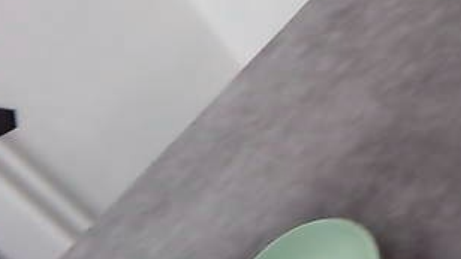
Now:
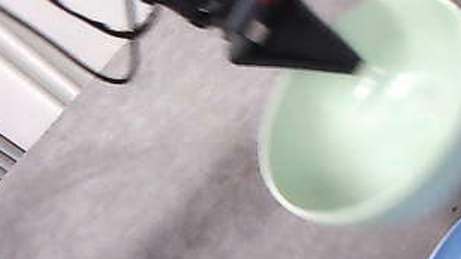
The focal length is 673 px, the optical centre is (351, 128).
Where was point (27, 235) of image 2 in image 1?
out of view
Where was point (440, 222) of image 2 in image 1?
out of view
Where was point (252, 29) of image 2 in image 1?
moved
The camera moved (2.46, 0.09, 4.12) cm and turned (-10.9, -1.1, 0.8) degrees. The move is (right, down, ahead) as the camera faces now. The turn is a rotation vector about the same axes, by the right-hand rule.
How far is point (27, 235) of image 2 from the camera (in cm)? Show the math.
Match in image 1: out of view, so can't triangulate
Estimated depth ≈ 69.1 cm
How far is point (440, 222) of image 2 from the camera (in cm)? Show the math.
Match in image 1: out of view, so can't triangulate
Estimated depth ≈ 45.1 cm
